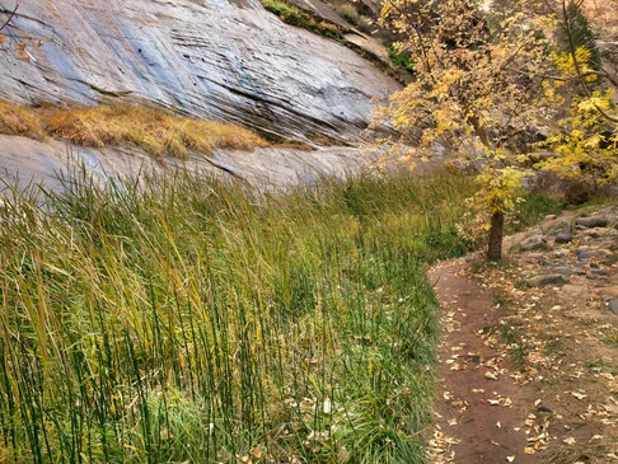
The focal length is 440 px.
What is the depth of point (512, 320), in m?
4.55
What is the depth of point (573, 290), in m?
5.02
